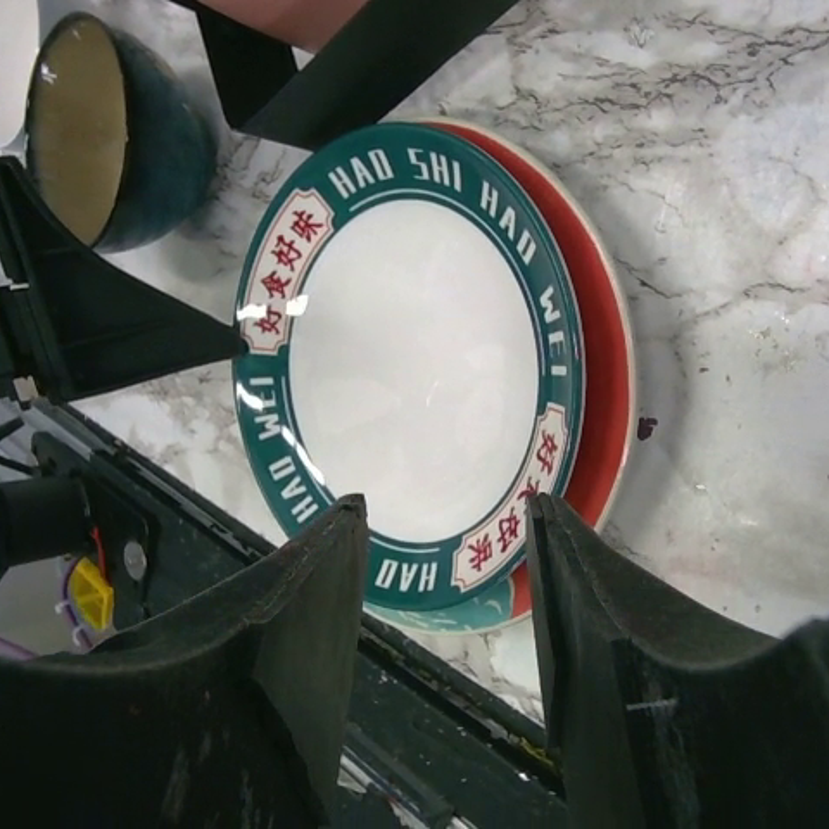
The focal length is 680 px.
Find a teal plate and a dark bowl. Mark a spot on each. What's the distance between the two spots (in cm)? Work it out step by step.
Teal plate: at (408, 375), depth: about 29.9 cm
Dark bowl: at (120, 145), depth: about 33.3 cm
Gap across the image: about 18.8 cm
Depth gap = 33.3 - 29.9 = 3.4 cm
Straight-line distance = sqrt(gap across the image^2 + depth gap^2) = sqrt(18.8^2 + 3.4^2) = 19.1 cm
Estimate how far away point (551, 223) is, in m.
0.23
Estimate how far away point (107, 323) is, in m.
0.29
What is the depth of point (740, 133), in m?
0.22
